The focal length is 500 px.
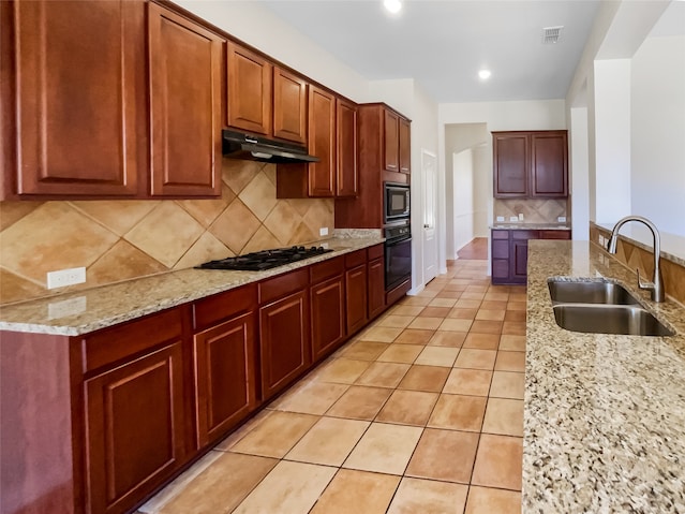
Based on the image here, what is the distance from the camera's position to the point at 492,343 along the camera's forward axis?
436 cm

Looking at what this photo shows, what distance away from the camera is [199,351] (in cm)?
233

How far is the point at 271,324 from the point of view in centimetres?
299

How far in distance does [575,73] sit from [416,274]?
10.2ft

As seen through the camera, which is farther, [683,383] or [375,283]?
[375,283]

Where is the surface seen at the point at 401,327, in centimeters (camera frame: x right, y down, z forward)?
(59, 71, 496)

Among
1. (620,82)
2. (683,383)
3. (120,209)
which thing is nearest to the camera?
(683,383)

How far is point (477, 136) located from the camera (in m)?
9.45

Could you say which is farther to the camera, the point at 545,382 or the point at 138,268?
the point at 138,268

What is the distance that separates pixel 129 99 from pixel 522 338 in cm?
375

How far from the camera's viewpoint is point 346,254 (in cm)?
425

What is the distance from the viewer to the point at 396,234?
5.74 meters

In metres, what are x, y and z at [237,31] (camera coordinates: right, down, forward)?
(-0.77, -1.65, 3.65)

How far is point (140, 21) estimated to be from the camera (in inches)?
90.9

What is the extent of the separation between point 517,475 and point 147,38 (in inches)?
104

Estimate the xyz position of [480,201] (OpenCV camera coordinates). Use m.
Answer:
(4.30, -1.73, 15.43)

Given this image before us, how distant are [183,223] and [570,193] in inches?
233

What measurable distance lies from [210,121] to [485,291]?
5.07 meters

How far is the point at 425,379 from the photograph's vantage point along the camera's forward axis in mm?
3533

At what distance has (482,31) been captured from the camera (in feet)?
15.2

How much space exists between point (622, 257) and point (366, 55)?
3472 millimetres

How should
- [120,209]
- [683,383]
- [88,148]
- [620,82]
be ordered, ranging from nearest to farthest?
[683,383] < [88,148] < [120,209] < [620,82]

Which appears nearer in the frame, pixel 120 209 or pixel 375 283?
pixel 120 209
